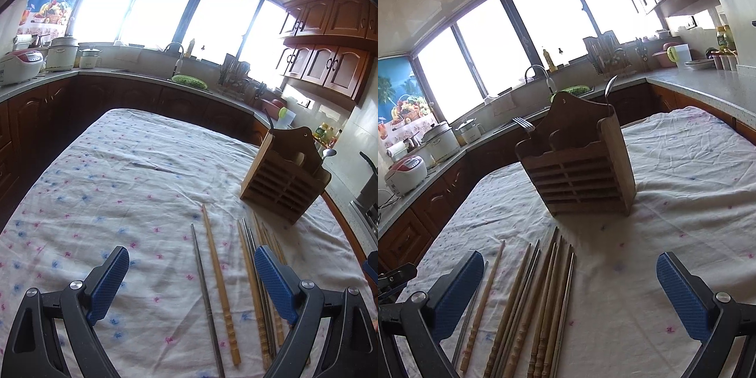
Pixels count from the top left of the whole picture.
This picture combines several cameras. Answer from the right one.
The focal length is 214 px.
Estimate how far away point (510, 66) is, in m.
2.003
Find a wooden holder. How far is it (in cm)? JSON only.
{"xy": [582, 168], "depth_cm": 25.9}
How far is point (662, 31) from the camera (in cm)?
147.3
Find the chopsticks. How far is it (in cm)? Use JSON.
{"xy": [529, 307], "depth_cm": 20.3}
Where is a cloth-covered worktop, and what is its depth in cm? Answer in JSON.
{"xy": [720, 196], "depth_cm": 21.5}
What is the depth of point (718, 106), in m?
0.377
